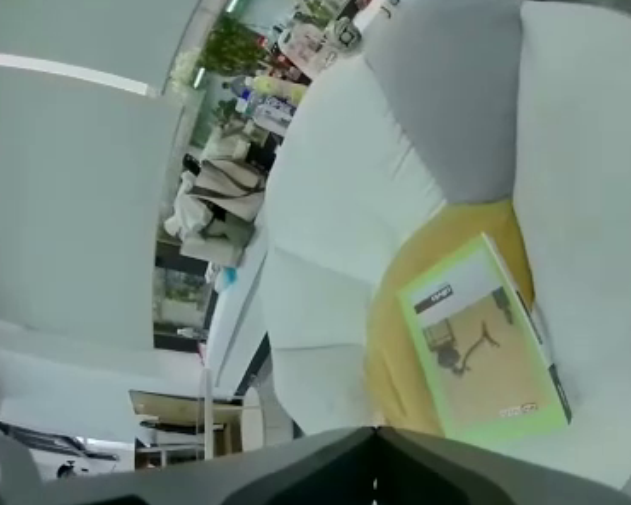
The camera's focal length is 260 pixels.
[INFO] camera depth of the spot at column 599, row 263 (centimetres): 13.9
[INFO] more remote of the spot at column 159, row 357 and the spot at column 480, row 152: spot at column 159, row 357
[INFO] more distant: the spot at column 318, row 405 or the spot at column 198, row 217: spot at column 198, row 217
[INFO] estimated depth of the spot at column 181, row 265 (centimetres): 145.0
[INFO] depth of the spot at column 236, row 400 (centimetres): 214.2
